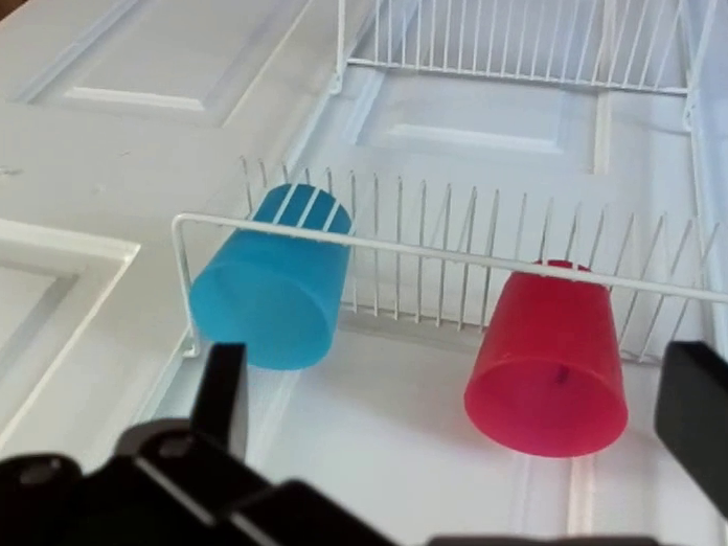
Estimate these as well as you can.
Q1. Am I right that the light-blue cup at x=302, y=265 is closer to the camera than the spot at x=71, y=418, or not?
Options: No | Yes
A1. Yes

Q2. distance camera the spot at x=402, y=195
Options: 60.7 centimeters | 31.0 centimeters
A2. 60.7 centimeters

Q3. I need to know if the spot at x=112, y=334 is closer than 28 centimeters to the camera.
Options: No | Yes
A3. No

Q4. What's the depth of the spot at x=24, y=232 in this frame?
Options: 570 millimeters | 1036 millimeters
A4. 570 millimeters

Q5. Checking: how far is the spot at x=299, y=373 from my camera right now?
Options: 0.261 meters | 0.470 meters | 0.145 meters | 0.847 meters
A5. 0.470 meters

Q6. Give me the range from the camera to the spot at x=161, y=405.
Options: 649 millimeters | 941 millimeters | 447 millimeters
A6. 447 millimeters

